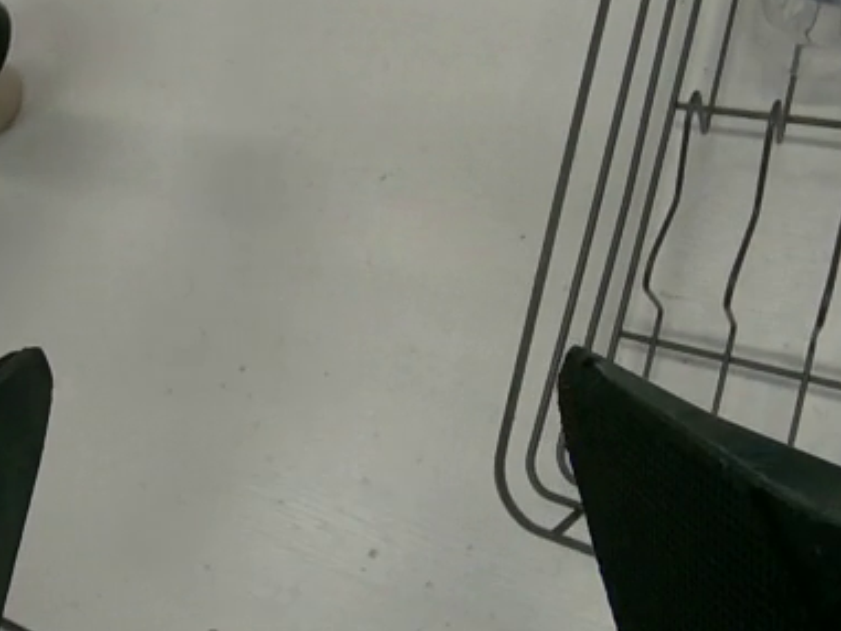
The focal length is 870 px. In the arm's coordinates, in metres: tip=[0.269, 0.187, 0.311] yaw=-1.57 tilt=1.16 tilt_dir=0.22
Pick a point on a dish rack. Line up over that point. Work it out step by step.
Dish rack: at (769, 239)
Spot straight below the gripper: (583, 409)
Offset right in the image ≈ 0.087 m
Offset up in the image ≈ 0.074 m
Image right, in the arm's axes = (cos(yaw), sin(yaw)) = (cos(-1.57), sin(-1.57)) = (0.001, -1.000)
Image up, in the arm's axes = (-sin(yaw), cos(yaw)) = (1.000, 0.001)
Move = offset right × image right + offset up × image up = 0.087 × (0.001, -1.000) + 0.074 × (1.000, 0.001) = (0.074, -0.087) m
New position = tip + move = (0.269, 0.187) + (0.074, -0.087) = (0.343, 0.100) m
Length of the move = √(0.074² + (-0.087)²) = 0.114 m
Lined up before the move (within 0.02 m)? 0.114 ≥ 0.02, so no
